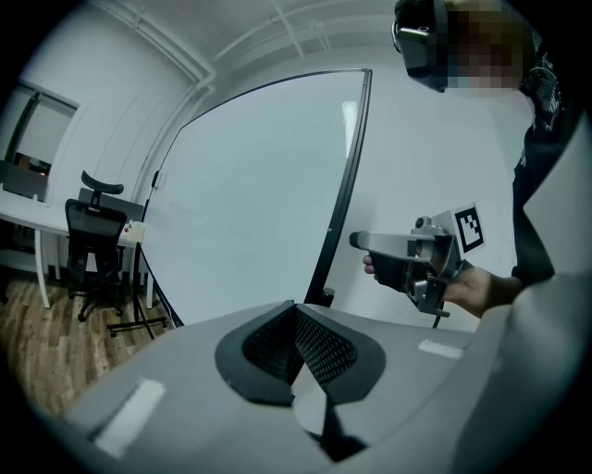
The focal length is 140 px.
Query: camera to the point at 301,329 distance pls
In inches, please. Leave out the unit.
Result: 3.7
